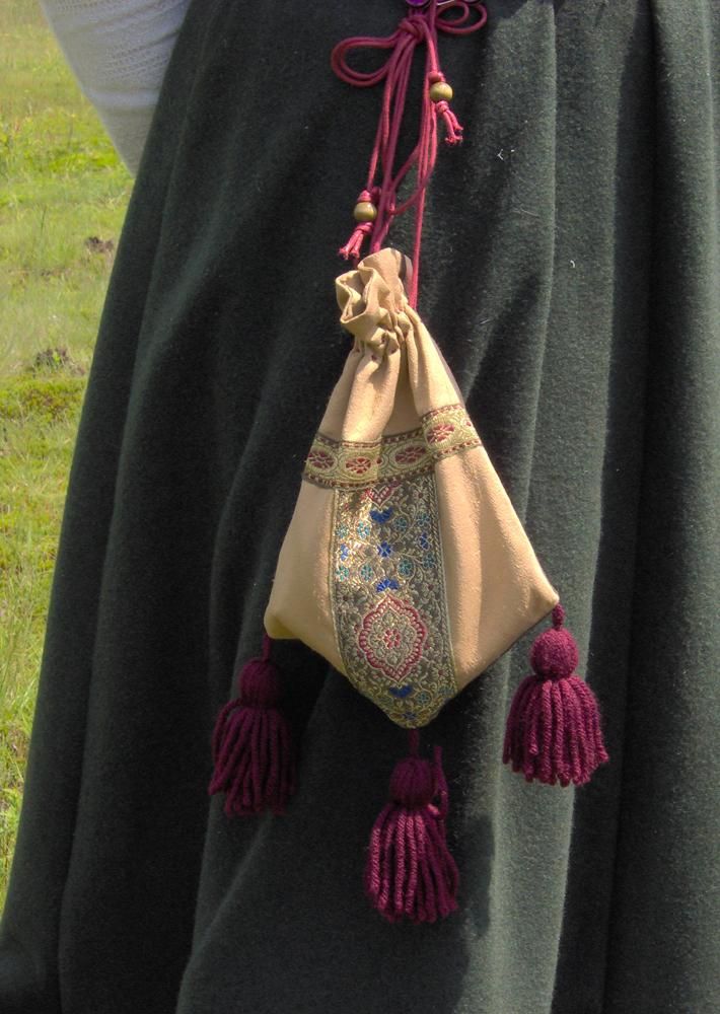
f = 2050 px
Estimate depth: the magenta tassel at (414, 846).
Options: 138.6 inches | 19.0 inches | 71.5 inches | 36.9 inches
36.9 inches
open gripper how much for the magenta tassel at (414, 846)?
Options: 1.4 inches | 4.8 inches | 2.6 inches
1.4 inches
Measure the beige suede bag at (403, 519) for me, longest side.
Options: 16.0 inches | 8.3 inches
8.3 inches
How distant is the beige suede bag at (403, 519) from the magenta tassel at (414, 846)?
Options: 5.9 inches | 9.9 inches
5.9 inches
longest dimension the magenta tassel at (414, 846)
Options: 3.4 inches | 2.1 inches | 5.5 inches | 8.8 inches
3.4 inches
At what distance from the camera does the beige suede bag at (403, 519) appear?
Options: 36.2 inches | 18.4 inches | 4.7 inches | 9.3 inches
36.2 inches
